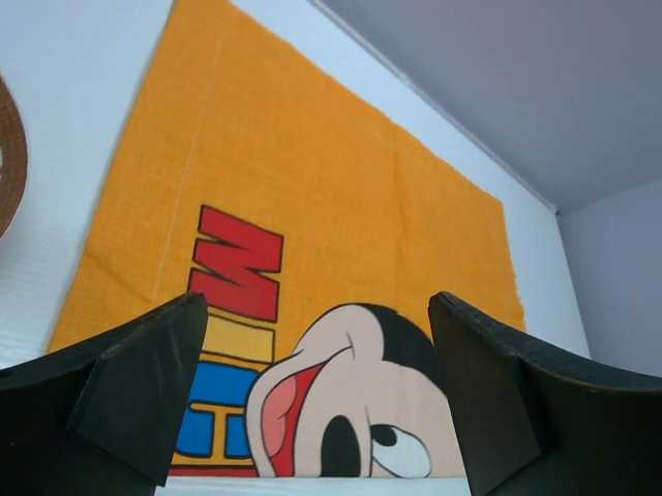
Q1. Gripper needs to go left or right to reach the orange cloth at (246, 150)?
A1. left

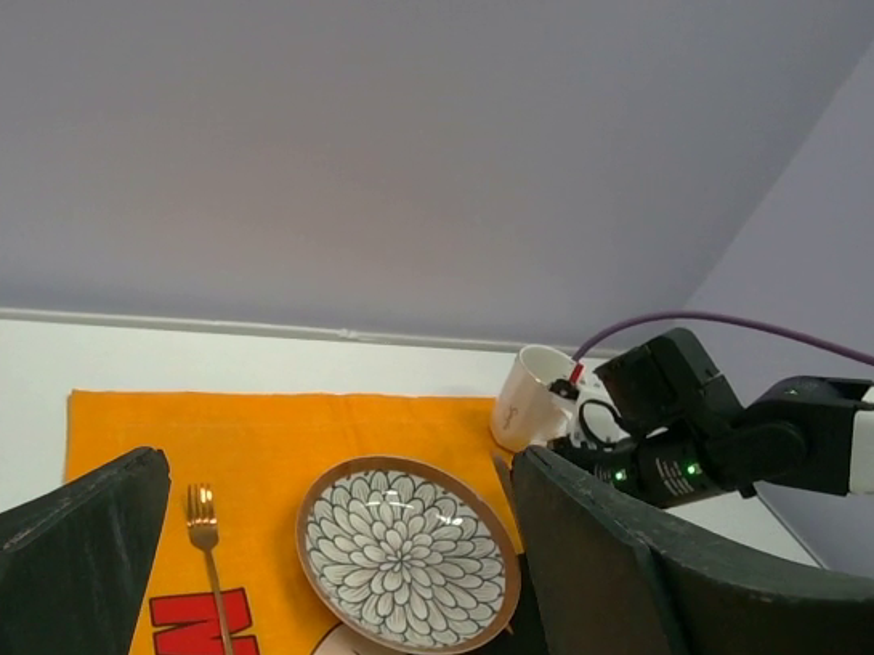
Q2. Gripper needs to go left or right to reach the plate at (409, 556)?
A2. right

